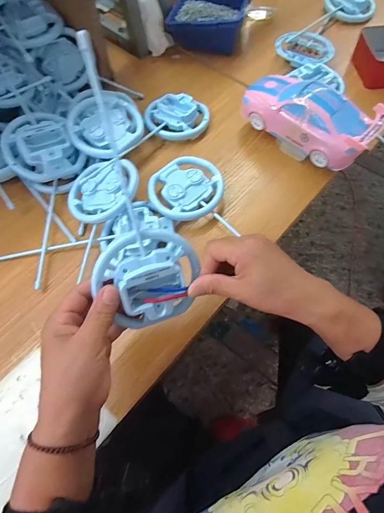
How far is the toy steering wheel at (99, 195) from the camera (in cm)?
43.4
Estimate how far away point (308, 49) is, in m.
0.545
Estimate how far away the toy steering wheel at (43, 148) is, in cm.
43.8
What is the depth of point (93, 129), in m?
0.436
